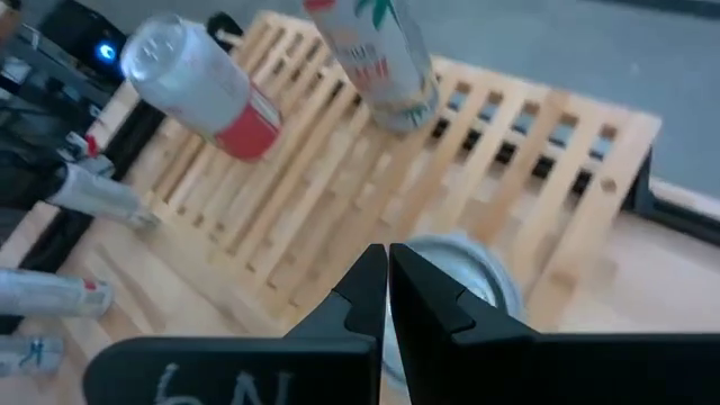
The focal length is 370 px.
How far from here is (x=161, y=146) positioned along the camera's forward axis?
0.659m

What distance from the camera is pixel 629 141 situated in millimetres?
233

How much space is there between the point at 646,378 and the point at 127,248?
2.314ft

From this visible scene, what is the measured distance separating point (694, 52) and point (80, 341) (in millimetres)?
1792

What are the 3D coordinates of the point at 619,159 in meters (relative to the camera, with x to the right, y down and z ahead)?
(0.168, -0.026, 0.232)

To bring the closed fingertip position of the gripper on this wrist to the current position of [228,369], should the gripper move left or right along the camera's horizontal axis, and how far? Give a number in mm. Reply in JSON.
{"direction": "left", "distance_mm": 23}

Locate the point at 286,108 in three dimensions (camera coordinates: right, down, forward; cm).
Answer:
(-6.8, -8.6, 34.8)

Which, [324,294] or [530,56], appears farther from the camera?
[530,56]

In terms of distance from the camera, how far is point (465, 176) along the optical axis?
0.868 ft

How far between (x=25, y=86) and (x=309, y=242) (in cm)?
305.6

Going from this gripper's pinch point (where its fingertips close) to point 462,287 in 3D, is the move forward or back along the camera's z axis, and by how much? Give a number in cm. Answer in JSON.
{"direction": "back", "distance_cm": 3.3}

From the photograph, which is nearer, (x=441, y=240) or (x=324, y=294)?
(x=441, y=240)

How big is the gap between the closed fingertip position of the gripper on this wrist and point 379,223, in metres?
0.170

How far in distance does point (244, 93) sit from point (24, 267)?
2.179 feet

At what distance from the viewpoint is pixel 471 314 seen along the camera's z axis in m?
0.065

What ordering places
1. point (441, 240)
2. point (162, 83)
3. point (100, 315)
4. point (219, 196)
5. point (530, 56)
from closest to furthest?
point (441, 240), point (162, 83), point (219, 196), point (100, 315), point (530, 56)

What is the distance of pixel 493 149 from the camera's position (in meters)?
0.264

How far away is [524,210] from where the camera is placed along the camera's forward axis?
0.818 ft

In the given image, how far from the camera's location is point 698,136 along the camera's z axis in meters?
1.088

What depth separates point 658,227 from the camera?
35.1 cm

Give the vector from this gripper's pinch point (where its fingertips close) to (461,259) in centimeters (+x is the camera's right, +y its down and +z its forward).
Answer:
(2.7, 0.3, 2.1)

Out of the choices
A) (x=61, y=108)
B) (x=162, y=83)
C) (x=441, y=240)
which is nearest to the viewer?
(x=441, y=240)

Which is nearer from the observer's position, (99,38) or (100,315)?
(100,315)

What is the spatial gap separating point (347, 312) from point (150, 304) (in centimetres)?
58.9

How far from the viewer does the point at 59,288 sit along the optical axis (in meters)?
0.506

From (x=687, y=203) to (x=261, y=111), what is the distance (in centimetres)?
40.1

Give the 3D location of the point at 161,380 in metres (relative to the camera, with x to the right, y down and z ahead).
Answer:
(-0.020, 0.018, 0.037)
